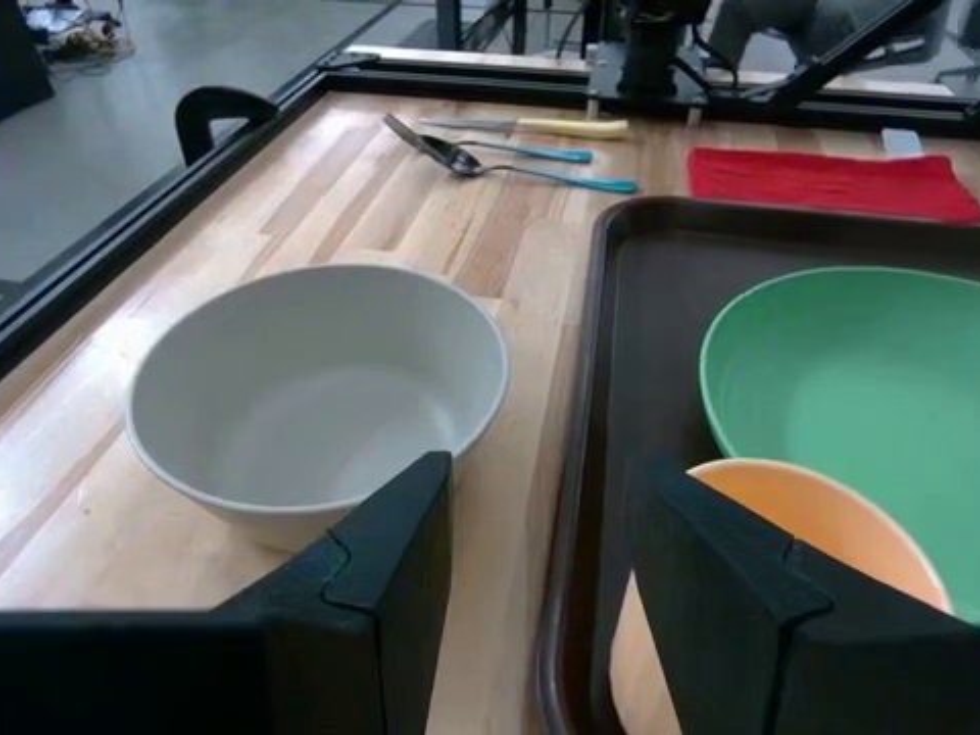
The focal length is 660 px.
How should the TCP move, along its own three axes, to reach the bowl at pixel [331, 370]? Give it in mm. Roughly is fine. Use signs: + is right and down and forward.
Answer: (-102, 74, 264)
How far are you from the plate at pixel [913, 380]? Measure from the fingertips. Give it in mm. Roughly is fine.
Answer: 366
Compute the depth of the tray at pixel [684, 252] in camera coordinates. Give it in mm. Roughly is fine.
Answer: 507
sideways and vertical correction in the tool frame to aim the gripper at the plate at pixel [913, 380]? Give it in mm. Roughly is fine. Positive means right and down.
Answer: (239, 81)
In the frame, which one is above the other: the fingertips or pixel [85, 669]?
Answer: the fingertips
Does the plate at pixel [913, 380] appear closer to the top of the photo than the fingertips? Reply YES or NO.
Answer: YES
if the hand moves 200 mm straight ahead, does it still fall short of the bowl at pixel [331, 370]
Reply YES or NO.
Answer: YES
